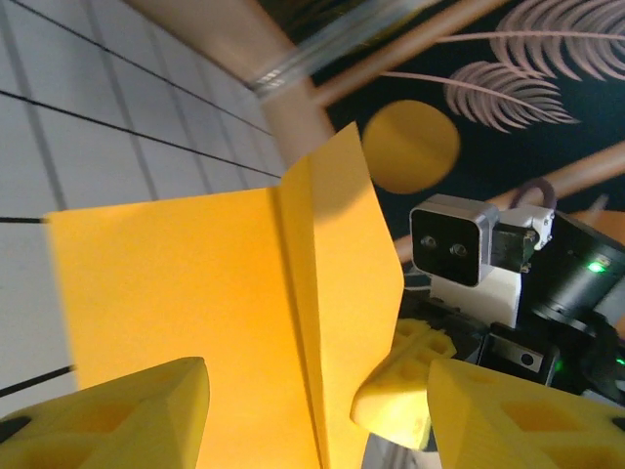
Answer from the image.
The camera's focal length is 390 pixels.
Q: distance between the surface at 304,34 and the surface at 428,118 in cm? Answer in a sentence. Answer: The vector from the surface at 304,34 to the surface at 428,118 has a length of 28.7 centimeters.
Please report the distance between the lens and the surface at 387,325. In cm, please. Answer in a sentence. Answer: The range from the camera to the surface at 387,325 is 16.7 centimeters.
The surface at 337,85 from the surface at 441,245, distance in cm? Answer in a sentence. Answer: A straight line from the surface at 337,85 to the surface at 441,245 would be 64.9 centimeters long.
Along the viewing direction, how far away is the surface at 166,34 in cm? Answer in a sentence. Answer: The surface at 166,34 lies at roughly 53.5 centimeters from the camera.
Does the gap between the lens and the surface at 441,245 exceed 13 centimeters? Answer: yes
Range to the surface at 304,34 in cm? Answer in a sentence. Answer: Seen from the camera, the surface at 304,34 lies at a depth of 73.9 centimeters.
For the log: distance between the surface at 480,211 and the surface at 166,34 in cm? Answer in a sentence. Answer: Between the surface at 480,211 and the surface at 166,34, the distance is 52.0 centimeters.
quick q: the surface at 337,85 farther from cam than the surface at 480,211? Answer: yes
